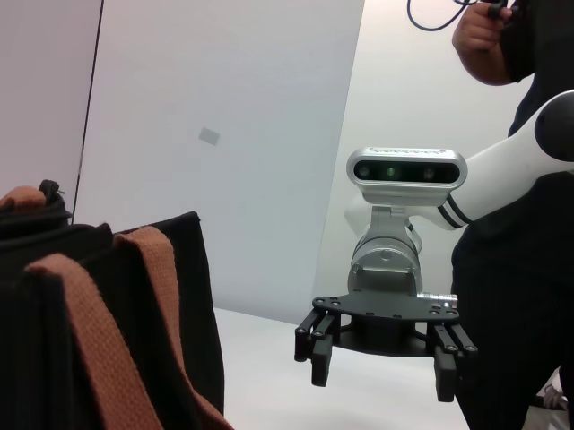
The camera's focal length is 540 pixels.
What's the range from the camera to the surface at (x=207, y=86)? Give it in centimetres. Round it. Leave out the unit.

85

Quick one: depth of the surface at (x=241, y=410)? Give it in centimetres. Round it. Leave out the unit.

50

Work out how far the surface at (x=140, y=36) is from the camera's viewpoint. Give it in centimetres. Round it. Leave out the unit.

87

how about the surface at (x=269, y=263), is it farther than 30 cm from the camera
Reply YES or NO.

YES

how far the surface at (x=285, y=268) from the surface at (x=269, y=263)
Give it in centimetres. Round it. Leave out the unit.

3

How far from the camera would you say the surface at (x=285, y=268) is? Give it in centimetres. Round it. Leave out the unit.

86

